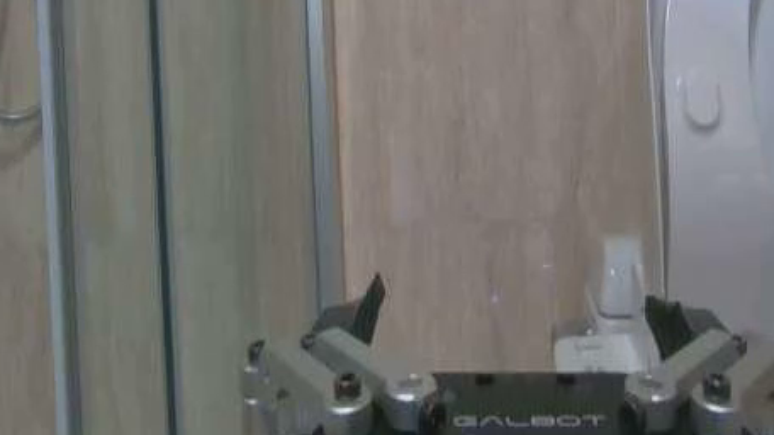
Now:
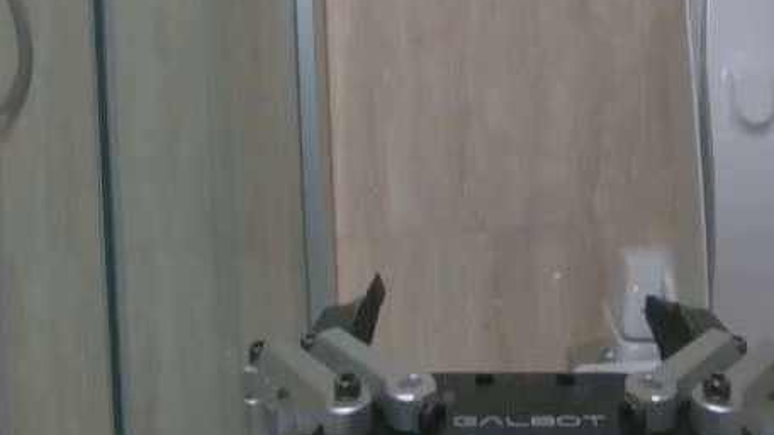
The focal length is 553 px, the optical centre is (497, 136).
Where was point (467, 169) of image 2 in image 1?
[462, 167]
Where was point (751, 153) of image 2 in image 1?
[700, 152]
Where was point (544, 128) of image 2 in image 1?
[531, 129]
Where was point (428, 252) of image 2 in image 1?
[427, 242]
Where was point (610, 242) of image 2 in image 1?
[591, 232]
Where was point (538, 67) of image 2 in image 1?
[526, 74]
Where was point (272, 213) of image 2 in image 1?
[287, 207]
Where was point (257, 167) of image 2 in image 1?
[273, 166]
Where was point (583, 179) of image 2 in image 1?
[566, 175]
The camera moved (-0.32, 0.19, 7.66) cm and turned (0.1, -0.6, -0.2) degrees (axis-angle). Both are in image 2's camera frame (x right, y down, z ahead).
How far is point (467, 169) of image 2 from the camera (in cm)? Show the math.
In image 1: (462, 167)
Lens distortion: small, but non-square pixels can throw off triangulation
Estimated depth ~ 70.6 cm
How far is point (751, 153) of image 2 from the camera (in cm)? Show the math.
In image 1: (700, 152)
Lens distortion: small
Corrected for the turn = (700, 152) rotated by (-0.1, 0.6, 0.2) degrees = (707, 154)
Shift in x = 707 - 751 = -44 px
Pixels from centre = 707 - 497 = 210 px
Depth = (focal length * move right - pixels from centre * move ahead) / shift = (553 * (-0.32) - 210 * 7.66) / (-44) = (-176.96 - 1608.6) / (-44) = -1785.56 / (-44) = 40.6 cm
